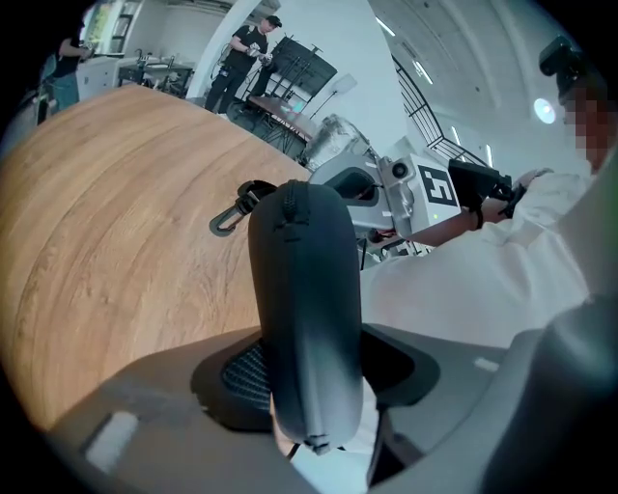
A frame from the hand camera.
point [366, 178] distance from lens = 14.3cm
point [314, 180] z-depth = 11.6cm
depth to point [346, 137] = 153.3cm
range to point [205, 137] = 27.8cm
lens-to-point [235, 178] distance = 28.8cm
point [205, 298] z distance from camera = 16.3cm
